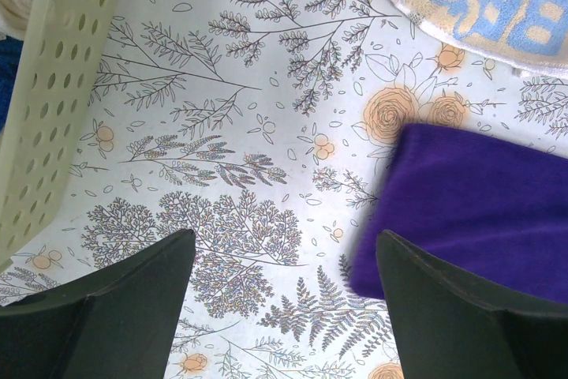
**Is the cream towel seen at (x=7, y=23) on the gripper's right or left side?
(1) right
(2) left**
2

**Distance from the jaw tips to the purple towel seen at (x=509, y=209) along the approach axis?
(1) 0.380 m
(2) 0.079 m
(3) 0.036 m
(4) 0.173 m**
2

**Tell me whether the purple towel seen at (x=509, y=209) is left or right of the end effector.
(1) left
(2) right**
2

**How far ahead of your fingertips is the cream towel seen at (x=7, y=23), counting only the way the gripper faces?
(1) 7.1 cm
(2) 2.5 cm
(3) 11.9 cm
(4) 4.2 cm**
1

